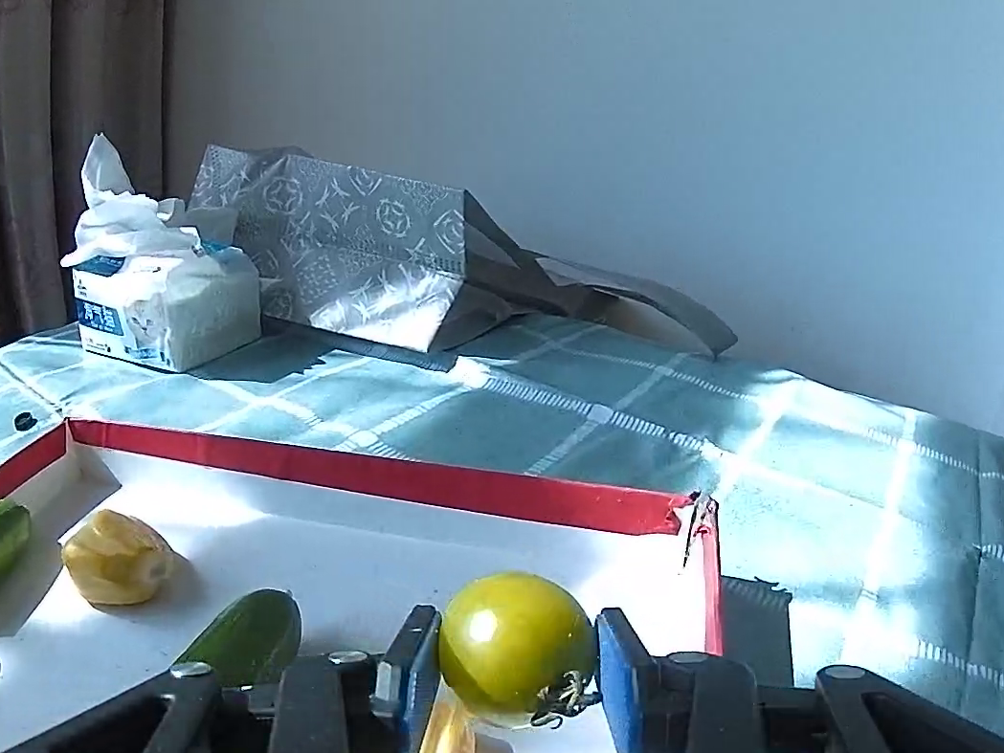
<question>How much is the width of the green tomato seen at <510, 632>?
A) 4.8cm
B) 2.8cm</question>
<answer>B</answer>
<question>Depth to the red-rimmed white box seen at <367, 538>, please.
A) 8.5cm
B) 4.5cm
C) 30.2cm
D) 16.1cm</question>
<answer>C</answer>
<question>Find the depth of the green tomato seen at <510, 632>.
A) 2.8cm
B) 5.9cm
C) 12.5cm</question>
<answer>C</answer>
